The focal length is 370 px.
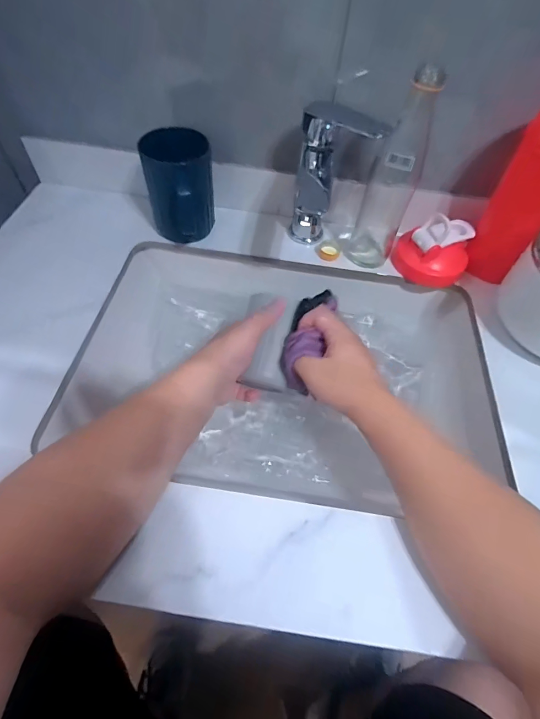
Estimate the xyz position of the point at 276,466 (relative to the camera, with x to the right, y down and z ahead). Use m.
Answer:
(0.008, 0.127, 0.439)

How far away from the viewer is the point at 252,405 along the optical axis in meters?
0.492

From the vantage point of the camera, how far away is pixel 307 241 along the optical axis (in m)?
0.516

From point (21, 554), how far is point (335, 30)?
0.515m

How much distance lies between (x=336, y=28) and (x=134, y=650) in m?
1.182

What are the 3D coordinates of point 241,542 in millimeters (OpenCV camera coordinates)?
(-23, 149, 302)

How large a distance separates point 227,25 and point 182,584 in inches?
20.77

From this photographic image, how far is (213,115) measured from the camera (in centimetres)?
46.1

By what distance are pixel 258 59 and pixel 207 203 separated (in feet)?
0.527

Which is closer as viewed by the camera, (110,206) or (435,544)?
(435,544)

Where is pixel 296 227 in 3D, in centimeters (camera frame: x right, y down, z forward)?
(3.6, -18.2, 51.0)

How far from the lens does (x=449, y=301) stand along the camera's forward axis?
0.514 metres

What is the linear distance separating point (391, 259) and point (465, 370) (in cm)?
17.3

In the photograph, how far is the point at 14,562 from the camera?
215 millimetres

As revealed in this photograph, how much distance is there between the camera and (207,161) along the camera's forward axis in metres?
0.432

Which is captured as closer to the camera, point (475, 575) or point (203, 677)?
point (475, 575)

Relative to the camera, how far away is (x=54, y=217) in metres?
0.502

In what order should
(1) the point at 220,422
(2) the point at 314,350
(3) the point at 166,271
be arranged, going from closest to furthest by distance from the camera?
(2) the point at 314,350 → (1) the point at 220,422 → (3) the point at 166,271

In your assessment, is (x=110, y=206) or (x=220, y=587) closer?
(x=220, y=587)

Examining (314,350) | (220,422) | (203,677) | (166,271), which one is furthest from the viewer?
(203,677)

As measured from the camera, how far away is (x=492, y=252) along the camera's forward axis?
0.449 metres

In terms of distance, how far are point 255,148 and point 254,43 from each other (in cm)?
10.6

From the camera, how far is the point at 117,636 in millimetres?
862
